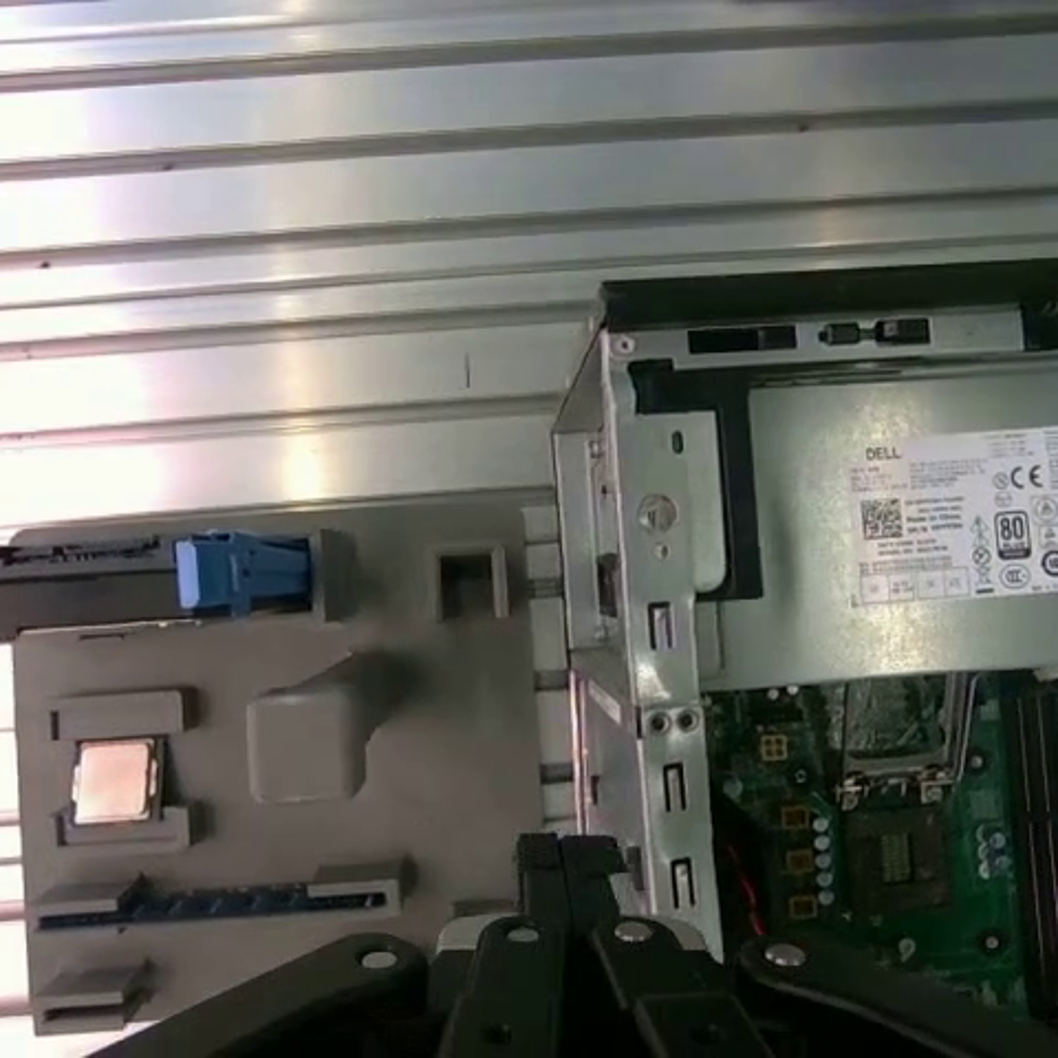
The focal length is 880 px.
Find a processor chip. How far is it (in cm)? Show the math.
Position in the image: (117, 772)
Edge pixels: (73, 782), (157, 782)
Span in pixels = 157 - 73 = 84 px
True span ~ 3.4 cm
Depth = focal length * true span / span in pixels = 880 * 3.4 / 84 = 35.6 cm
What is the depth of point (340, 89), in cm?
38.7
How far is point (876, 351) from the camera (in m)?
0.214
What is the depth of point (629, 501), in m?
0.208
